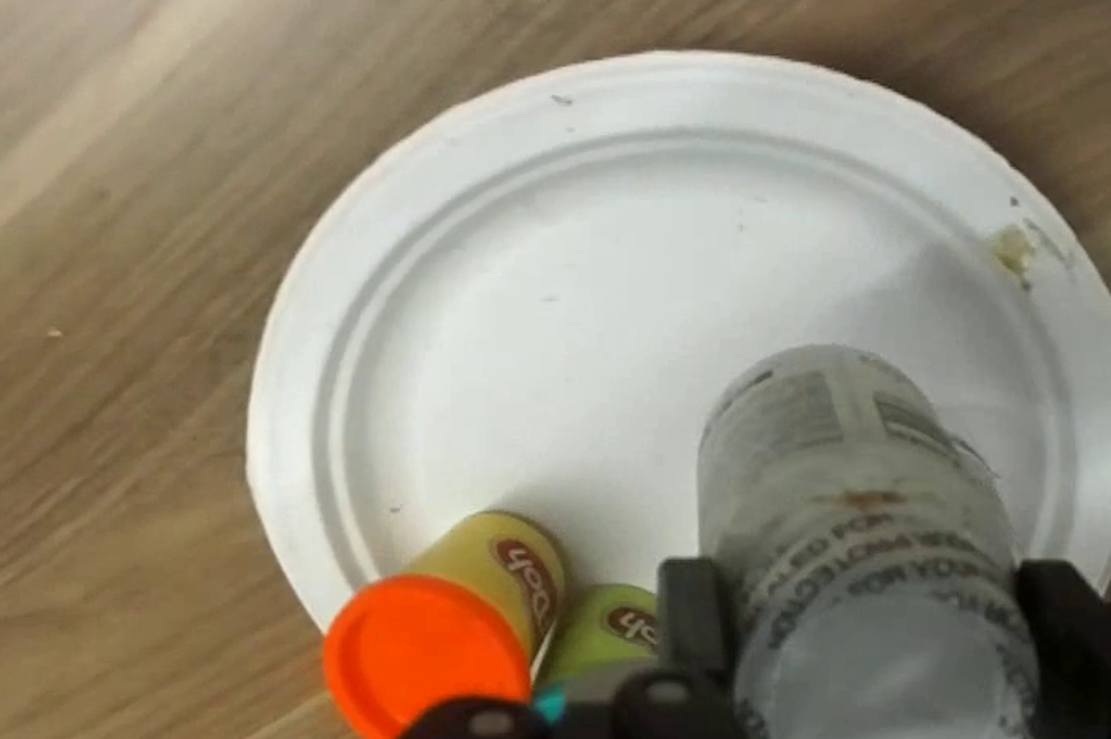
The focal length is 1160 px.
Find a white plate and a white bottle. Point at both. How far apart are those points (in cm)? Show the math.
White plate: pixel (664, 214), depth ≈ 27.2 cm
White bottle: pixel (854, 532), depth ≈ 15.2 cm
Gap in the image plane ≈ 7.3 cm
Depth gap = 27.2 - 15.2 = 12.0 cm
Distance = √(gap in the image plane² + depth gap²) = √(7.3² + 12.0²) = 14.0 cm
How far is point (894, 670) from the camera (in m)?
0.15
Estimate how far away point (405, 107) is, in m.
0.27
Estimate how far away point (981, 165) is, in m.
0.24
